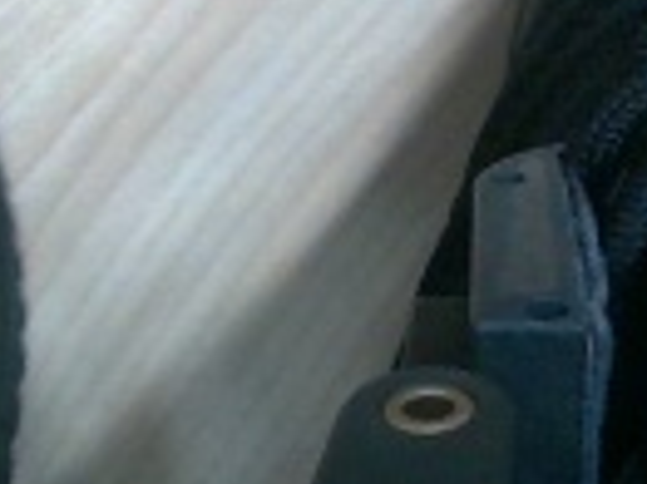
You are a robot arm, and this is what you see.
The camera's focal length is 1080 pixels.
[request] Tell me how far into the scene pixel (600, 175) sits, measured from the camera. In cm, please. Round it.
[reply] About 12 cm from the camera.
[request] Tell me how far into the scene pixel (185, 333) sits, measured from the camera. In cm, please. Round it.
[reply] About 21 cm from the camera.
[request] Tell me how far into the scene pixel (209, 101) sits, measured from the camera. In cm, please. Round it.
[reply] About 21 cm from the camera.
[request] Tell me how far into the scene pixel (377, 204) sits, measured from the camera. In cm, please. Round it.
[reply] About 21 cm from the camera.
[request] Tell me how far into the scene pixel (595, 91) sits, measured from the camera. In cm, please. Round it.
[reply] About 13 cm from the camera.
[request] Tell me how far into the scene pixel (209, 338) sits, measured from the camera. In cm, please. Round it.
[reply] About 20 cm from the camera.
